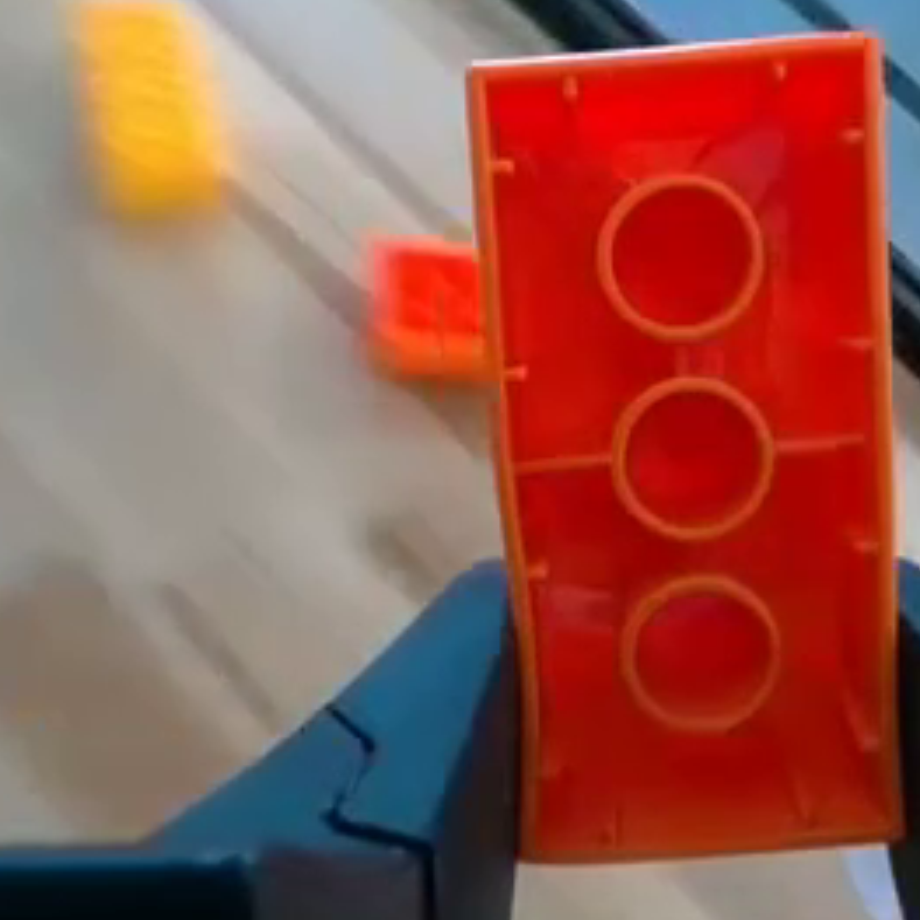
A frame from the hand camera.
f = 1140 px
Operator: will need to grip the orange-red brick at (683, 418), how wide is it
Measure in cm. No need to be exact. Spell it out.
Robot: three centimetres
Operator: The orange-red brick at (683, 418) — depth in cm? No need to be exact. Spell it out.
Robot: nine centimetres
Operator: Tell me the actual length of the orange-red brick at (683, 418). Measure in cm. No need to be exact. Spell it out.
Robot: seven centimetres
